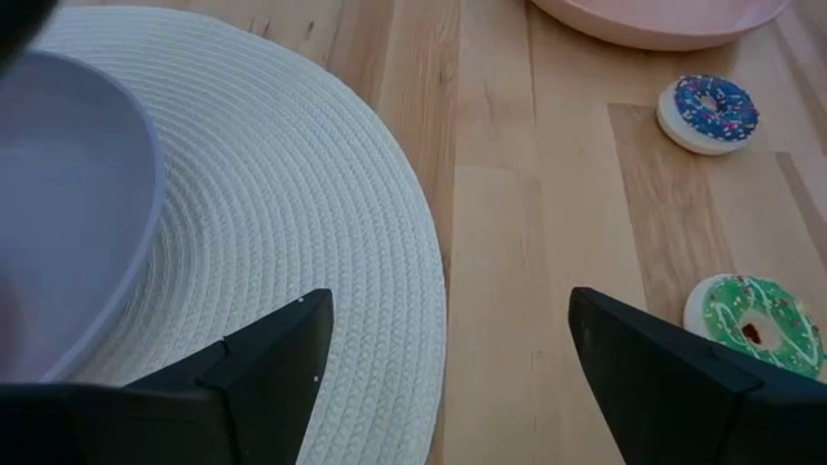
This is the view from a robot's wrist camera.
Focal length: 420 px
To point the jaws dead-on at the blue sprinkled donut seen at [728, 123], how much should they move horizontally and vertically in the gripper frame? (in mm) right 149 mm and up 38 mm
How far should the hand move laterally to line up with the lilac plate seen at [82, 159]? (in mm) left 165 mm
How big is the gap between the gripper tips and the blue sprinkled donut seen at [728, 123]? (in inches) 7.8 in
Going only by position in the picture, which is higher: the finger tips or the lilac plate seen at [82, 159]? the lilac plate seen at [82, 159]
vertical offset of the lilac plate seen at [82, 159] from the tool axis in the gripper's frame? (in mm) up 24 mm
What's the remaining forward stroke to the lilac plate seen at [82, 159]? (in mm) 95 mm
